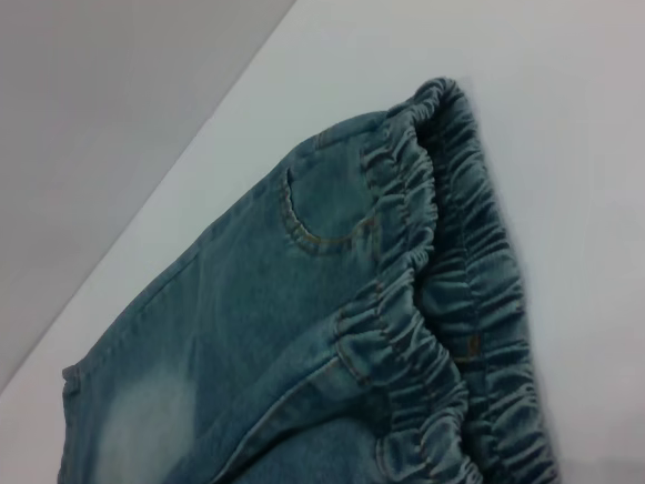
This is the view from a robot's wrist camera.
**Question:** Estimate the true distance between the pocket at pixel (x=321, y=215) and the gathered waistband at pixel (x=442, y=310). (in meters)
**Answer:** Just about 0.109 metres.

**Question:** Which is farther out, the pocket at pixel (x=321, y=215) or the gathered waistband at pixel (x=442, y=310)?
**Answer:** That's the pocket.

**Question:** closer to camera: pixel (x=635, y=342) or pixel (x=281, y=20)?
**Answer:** Pixel (x=635, y=342) is closest.

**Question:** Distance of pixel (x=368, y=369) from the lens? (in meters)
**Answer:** Its depth is about 0.258 metres.

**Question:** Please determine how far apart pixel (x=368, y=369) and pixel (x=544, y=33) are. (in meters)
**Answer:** It's about 0.149 metres.

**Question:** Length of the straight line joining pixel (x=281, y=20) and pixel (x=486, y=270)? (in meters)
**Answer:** Looks like 0.291 metres.

